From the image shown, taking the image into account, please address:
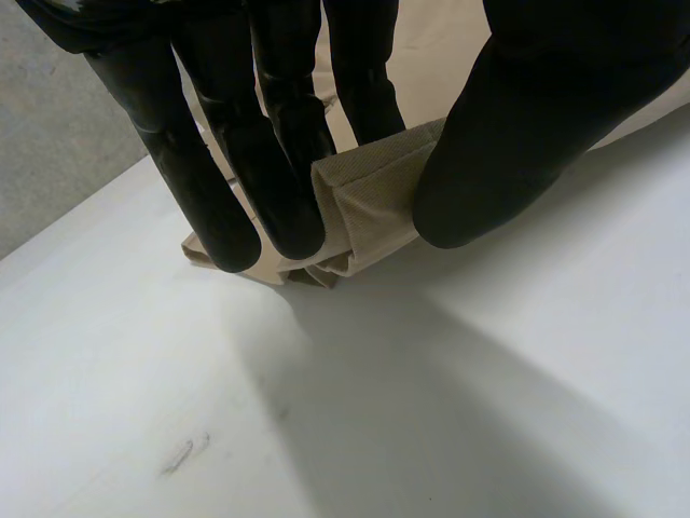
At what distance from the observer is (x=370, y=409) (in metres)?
0.16

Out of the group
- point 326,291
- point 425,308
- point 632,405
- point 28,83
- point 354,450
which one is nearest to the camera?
point 632,405

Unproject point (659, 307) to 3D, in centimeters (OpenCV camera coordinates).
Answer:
(10.5, 1.5, 14.0)

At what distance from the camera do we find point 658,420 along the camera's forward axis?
0.388 feet

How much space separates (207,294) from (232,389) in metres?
0.09

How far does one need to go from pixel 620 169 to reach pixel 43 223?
710 mm

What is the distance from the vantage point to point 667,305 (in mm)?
139

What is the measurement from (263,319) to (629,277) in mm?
168

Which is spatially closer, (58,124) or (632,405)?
(632,405)

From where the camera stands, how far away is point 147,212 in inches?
17.68

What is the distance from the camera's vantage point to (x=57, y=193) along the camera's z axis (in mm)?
613

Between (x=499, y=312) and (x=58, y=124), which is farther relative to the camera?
(x=58, y=124)

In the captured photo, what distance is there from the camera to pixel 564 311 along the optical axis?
154 millimetres

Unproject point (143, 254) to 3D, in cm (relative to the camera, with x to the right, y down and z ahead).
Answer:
(-17.7, -0.7, 36.9)

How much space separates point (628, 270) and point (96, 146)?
0.68 meters

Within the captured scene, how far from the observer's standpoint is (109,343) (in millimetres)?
286

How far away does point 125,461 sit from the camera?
20.0cm

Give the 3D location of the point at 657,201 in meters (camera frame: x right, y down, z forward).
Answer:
(0.126, -0.025, 0.170)

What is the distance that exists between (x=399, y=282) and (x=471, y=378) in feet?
0.21

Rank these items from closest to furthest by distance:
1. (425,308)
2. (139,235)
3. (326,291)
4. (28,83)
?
1. (425,308)
2. (326,291)
3. (139,235)
4. (28,83)

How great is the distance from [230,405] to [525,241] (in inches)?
6.03

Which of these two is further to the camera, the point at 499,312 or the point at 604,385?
the point at 499,312

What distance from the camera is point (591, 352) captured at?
0.457ft
